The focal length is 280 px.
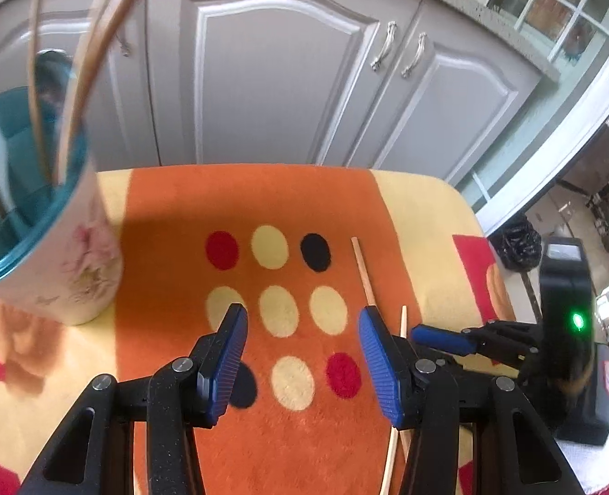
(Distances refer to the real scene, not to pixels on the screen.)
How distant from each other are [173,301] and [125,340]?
0.049m

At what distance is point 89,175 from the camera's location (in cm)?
11.2

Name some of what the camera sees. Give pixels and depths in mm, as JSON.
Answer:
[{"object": "floral utensil cup", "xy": [77, 261], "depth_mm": 117}]

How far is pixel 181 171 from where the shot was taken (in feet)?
0.836

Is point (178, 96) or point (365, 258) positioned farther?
point (178, 96)

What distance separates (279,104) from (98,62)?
0.469m

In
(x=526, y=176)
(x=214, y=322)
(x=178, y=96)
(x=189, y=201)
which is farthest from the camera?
(x=526, y=176)

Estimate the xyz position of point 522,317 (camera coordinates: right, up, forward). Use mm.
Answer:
(870, -280, 848)

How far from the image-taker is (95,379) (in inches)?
2.49

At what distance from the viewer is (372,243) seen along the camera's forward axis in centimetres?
26.7

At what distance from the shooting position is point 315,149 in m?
0.631

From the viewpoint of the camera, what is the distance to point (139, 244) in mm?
208

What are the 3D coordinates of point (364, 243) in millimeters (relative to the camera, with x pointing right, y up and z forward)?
(57, 4, 264)

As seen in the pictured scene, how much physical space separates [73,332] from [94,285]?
0.062 m

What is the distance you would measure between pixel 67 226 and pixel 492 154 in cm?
101.8

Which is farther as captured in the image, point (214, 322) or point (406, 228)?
point (406, 228)

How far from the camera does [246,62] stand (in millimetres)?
405

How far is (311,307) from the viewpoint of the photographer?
0.220 meters
